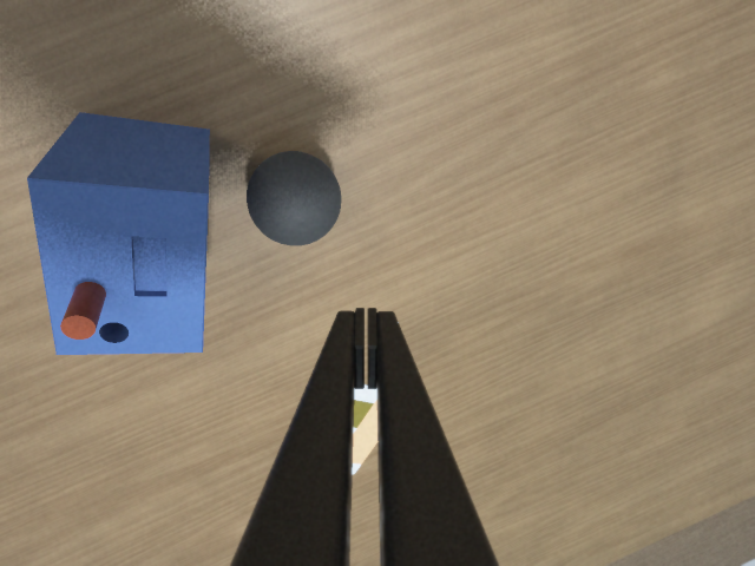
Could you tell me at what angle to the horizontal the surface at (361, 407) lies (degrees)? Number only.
0
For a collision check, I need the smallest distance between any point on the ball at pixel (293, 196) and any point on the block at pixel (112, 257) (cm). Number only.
1.5
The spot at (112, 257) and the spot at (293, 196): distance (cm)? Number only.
6.7
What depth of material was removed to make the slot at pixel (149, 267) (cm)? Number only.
0.3
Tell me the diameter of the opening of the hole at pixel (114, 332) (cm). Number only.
0.9
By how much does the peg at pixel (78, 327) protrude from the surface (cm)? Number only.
1.8
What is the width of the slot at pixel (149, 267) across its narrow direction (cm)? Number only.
1.0
